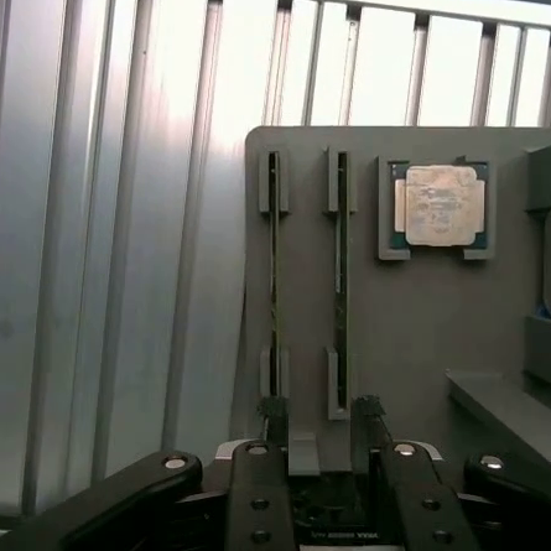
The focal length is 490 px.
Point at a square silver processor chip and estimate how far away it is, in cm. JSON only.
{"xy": [443, 192], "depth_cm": 26.3}
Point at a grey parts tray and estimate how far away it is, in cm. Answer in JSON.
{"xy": [435, 310], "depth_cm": 27.9}
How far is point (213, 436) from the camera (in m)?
0.29
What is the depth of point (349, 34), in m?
0.28
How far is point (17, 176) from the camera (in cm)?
28.1
